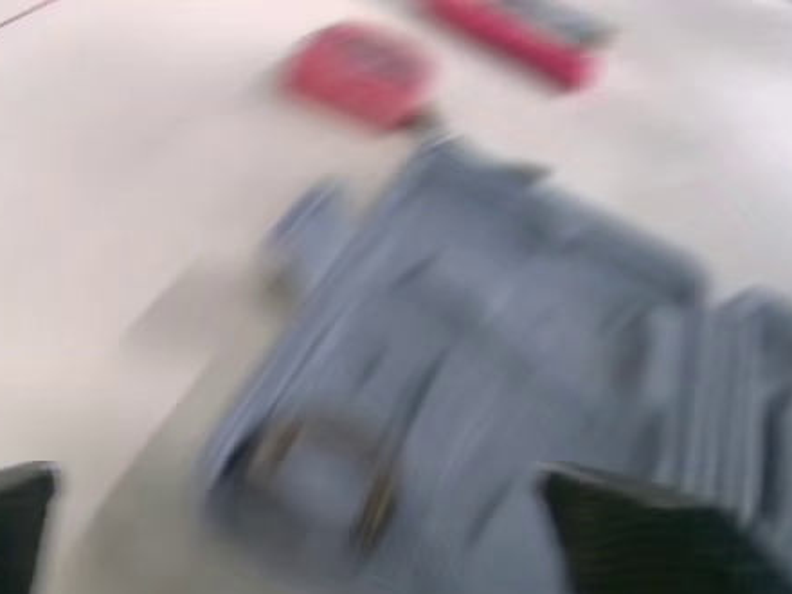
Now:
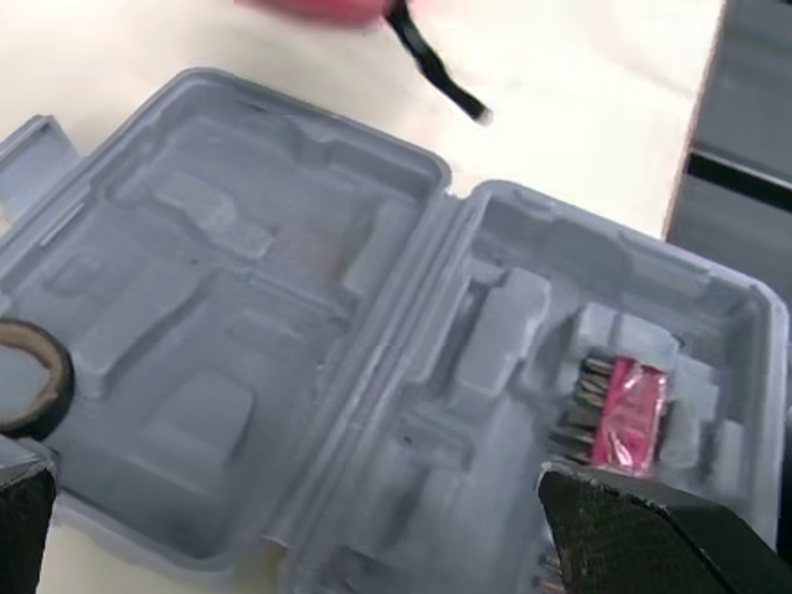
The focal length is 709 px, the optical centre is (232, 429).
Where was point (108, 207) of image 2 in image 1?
[386, 284]
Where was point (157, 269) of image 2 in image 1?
[461, 360]
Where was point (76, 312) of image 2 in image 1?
[387, 404]
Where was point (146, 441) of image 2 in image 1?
[500, 566]
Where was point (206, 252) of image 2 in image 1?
[495, 344]
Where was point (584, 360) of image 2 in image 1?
out of view
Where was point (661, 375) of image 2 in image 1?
out of view
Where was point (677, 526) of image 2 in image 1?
on the gripper
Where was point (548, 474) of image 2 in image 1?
on the gripper
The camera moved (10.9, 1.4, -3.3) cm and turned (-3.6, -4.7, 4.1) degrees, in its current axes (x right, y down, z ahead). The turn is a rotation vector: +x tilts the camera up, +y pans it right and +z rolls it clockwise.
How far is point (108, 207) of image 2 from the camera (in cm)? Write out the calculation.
Same point in image 1: (386, 284)
Lens distortion: small
With the camera's turn undone = (386, 284) rotated by (3.6, 4.7, -4.1) degrees = (438, 220)
Parallax in x = 438 − 108 = 330 px
Pixels from centre = 438 − 232 = 206 px
Depth = (focal length × move right − pixels from centre × move ahead) ÷ parallax = (709 × 10.9 − 206 × (-3.3)) ÷ 330 = (7728.1 − (-679.8)) ÷ 330 = 8407.9 ÷ 330 = 25.5 cm
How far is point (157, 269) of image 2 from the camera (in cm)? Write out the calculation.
Same point in image 1: (461, 360)
Lens distortion: small
With the camera's turn undone = (461, 360) rotated by (3.6, 4.7, -4.1) degrees = (522, 293)
Parallax in x = 522 − 157 = 365 px
Pixels from centre = 522 − 232 = 290 px
Depth = (focal length × move right − pixels from centre × move ahead) ÷ parallax = (709 × 10.9 − 290 × (-3.3)) ÷ 365 = (7728.1 − (-957)) ÷ 365 = 8685.1 ÷ 365 = 23.8 cm
